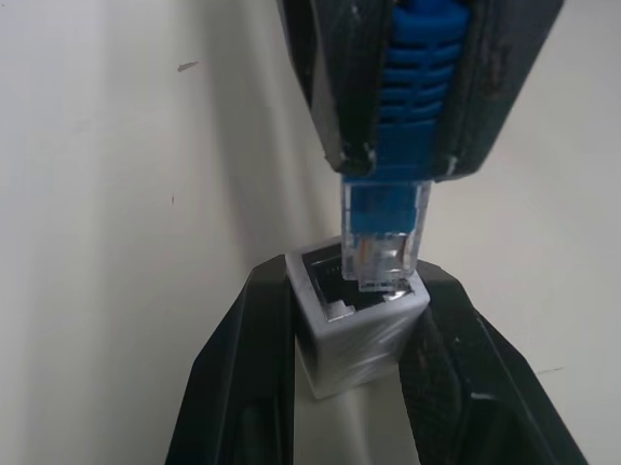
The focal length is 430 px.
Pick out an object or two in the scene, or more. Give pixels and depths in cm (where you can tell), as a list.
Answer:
- small white boxy plastic coupler (354,318): 7.0 cm
- thin light-blue flexible cable (415,76)

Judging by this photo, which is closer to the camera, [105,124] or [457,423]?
[457,423]

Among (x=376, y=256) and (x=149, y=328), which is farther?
(x=149, y=328)

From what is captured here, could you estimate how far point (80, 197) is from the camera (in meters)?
0.119

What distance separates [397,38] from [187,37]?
0.123 meters

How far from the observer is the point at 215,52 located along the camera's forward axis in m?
0.143

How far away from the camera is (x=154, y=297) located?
0.354ft

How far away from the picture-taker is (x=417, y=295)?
0.072 metres

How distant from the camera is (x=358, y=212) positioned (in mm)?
60

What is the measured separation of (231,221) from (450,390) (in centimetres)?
7.5

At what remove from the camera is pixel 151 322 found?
0.105m

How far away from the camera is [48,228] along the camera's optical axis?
0.114 m

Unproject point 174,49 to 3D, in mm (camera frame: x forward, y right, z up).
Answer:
(144, -47, 63)

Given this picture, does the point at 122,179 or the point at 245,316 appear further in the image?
the point at 122,179

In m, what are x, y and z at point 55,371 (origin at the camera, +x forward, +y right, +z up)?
(0.099, -0.060, -0.033)

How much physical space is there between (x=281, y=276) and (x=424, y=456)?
4.0cm

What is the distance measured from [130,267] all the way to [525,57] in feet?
0.327

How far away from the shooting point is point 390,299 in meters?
0.071
